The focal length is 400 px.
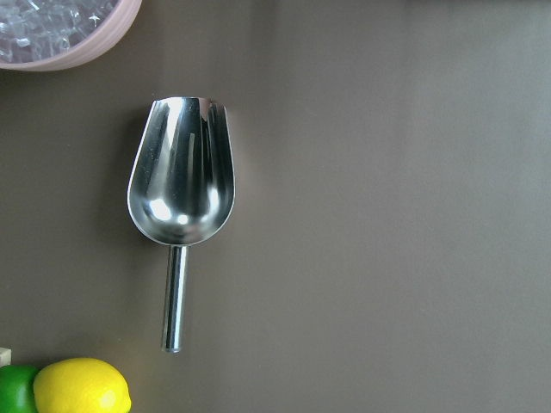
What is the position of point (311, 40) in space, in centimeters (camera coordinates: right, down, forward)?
(3.4, -16.4, 39.6)

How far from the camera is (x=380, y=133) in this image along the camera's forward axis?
0.40 meters

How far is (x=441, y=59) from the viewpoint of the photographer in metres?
0.40

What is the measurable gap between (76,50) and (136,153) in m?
0.12

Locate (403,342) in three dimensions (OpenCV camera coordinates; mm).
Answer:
(131, 141, 411)

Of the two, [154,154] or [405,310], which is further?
[405,310]

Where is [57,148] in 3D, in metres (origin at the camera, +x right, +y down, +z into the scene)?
(-0.221, -0.057, 0.401)

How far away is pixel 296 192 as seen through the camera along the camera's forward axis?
1.324 feet

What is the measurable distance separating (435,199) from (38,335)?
430 mm

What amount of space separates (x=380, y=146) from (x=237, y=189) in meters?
0.15

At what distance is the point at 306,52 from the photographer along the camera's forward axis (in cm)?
39.7

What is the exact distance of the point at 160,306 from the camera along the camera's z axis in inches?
16.09

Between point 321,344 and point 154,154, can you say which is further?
point 321,344

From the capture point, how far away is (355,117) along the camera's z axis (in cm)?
40.0

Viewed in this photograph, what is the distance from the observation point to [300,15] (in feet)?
1.30

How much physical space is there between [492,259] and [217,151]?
29.8 centimetres

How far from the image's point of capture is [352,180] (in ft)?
1.32

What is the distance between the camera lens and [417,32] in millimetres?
396

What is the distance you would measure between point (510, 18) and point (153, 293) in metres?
0.46

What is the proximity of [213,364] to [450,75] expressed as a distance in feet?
1.25
